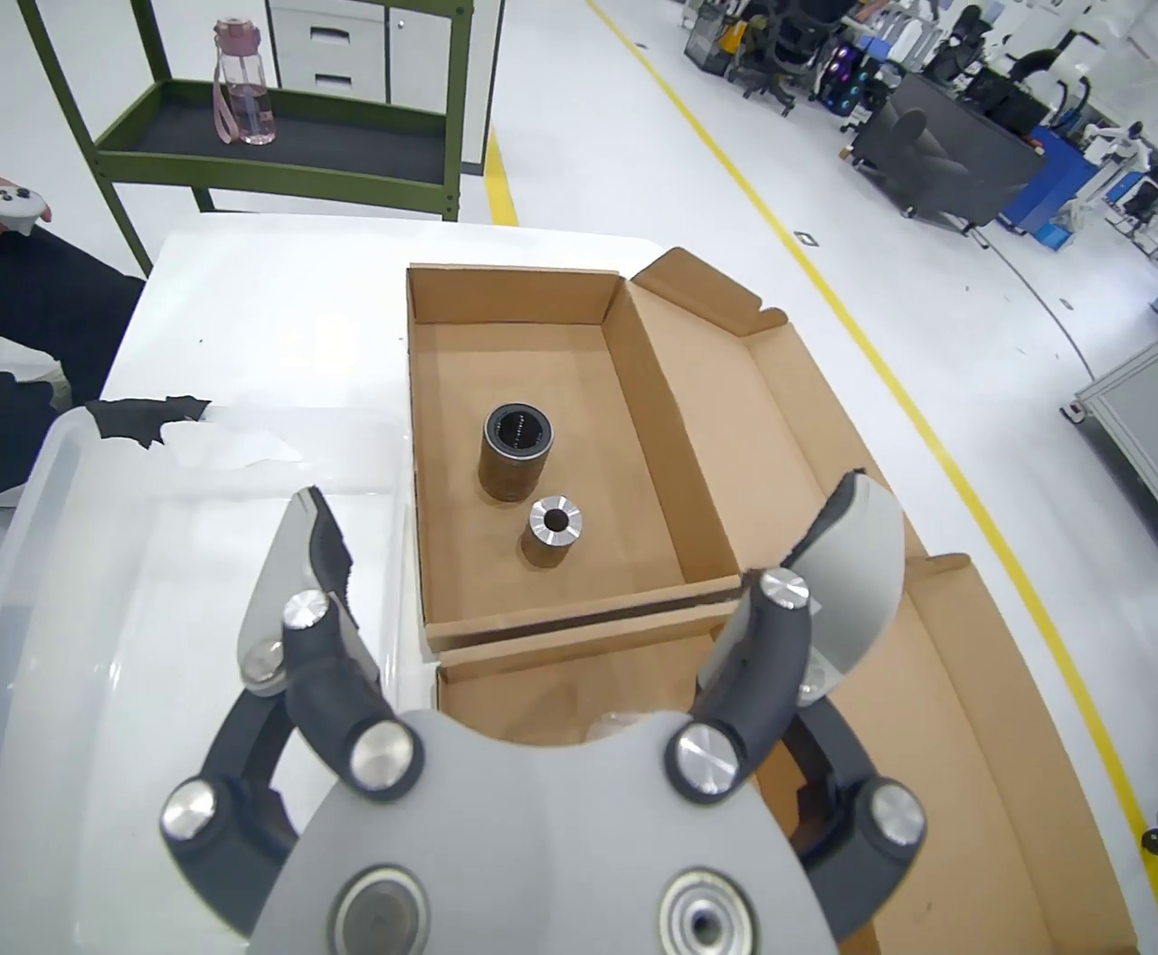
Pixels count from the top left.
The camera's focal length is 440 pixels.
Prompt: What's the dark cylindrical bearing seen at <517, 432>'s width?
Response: It measures about 4.6 centimetres.

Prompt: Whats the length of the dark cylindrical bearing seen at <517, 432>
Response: Estimated 7.9 centimetres.

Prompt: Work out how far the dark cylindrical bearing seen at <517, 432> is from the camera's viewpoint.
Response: 33.0 centimetres, roughly.

